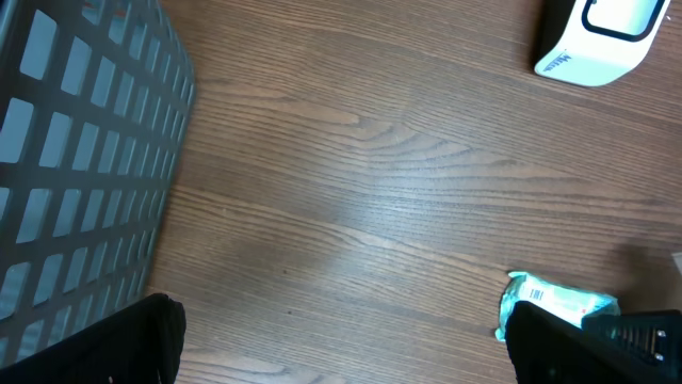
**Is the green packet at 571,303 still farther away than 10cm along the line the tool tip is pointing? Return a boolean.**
True

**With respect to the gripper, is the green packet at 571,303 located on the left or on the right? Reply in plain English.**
To grasp the green packet at 571,303, the jaws have to slide right.

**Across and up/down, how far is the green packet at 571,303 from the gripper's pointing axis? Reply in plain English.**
The alignment correction needed for the green packet at 571,303 in the gripper frame is 26.0cm to the right and 21.1cm down.

